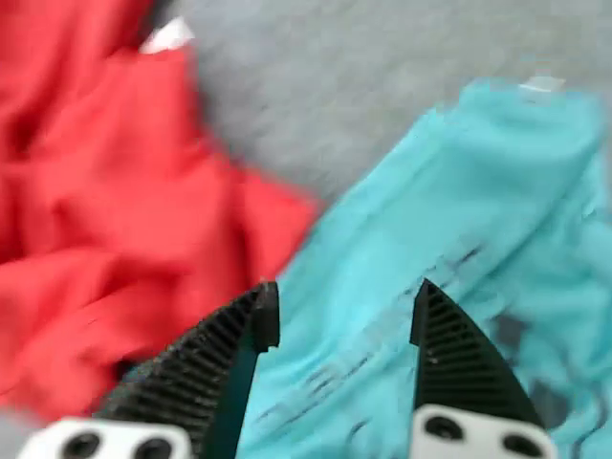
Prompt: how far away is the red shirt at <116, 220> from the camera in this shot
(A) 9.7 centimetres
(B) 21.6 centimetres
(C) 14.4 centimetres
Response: B

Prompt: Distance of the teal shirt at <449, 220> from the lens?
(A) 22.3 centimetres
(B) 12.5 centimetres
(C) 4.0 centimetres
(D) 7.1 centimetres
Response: A

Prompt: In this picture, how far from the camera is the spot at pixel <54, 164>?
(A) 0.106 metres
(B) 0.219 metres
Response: B

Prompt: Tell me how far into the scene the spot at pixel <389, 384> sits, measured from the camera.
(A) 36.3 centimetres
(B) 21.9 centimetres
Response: B

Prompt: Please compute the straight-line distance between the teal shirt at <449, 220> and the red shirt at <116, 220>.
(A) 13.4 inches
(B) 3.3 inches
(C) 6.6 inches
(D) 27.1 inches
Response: C

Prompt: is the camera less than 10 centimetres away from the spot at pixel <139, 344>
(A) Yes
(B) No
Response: B

